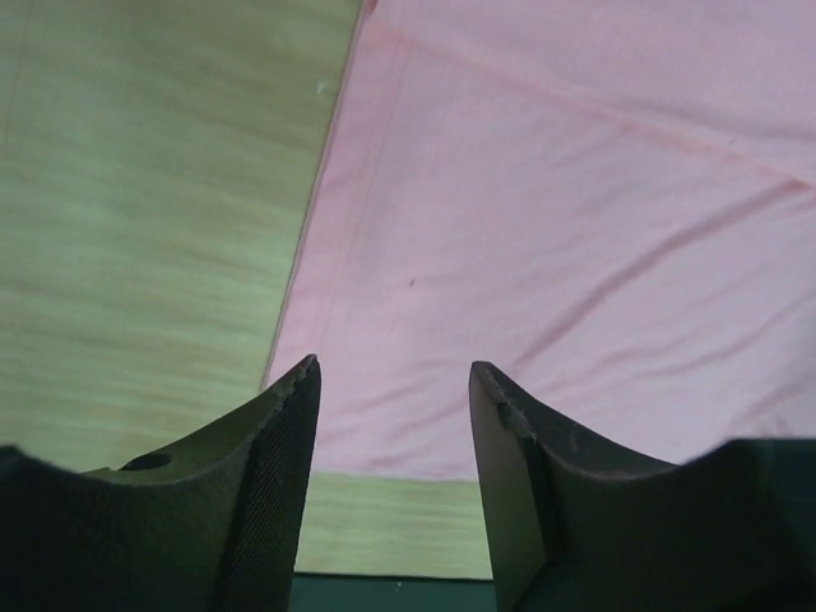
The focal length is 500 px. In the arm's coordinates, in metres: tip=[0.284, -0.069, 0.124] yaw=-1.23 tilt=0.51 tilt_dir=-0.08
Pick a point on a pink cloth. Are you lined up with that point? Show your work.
Pink cloth: at (565, 196)
Where the gripper would land: (348, 256)
Offset right in the image: about 0.115 m
Offset up in the image: about 0.026 m
Image right, in the arm's axes = (cos(yaw), sin(yaw)) = (cos(-1.23), sin(-1.23)) = (0.334, -0.942)
Image up, in the arm's axes = (-sin(yaw), cos(yaw)) = (0.942, 0.334)
Move = offset right * image right + offset up * image up = 0.115 * (0.334, -0.942) + 0.026 * (0.942, 0.334) = (0.063, -0.100) m
New position = tip + move = (0.284, -0.069) + (0.063, -0.100) = (0.347, -0.169) m
Length of the move = sqrt(0.063^2 + (-0.100)^2) = 0.118 m
Lined up (within 0.02 m)? 0.118 >= 0.02, so no
